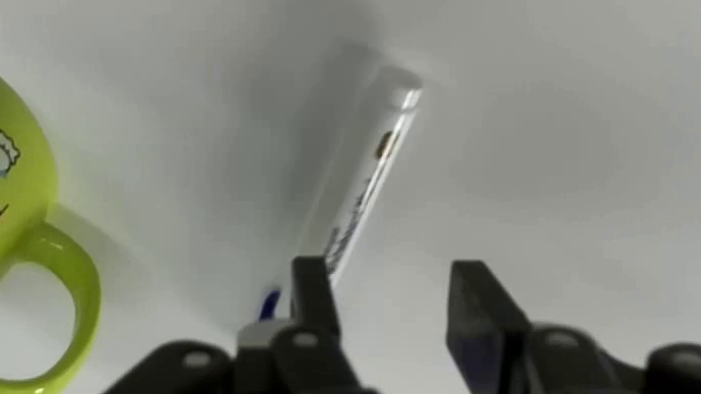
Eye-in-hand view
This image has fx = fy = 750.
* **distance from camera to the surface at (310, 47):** 8in
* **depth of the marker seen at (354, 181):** 9in
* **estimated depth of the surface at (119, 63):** 9in
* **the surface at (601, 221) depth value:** 9in
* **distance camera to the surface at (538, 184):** 9in
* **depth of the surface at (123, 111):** 9in
